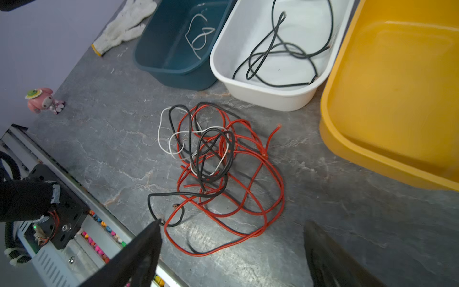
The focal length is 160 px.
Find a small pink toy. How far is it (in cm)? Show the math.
Position in the image: (43, 100)
Endpoints: (44, 109), (45, 87)
Size in the image = √((45 − 44)² + (109 − 87)²) = 22 px
Actual size ≈ 4.9 cm
Distance from the camera = focal length × actual size / size in the image = 160 × 4.9 / 22 = 35.6 cm
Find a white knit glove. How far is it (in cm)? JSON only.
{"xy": [118, 32], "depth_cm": 44.7}
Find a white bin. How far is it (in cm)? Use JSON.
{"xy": [305, 27], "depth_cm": 28.6}
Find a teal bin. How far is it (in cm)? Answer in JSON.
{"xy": [165, 56], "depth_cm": 34.9}
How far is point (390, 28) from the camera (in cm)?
24.1
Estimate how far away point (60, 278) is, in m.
0.259
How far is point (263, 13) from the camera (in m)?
0.316
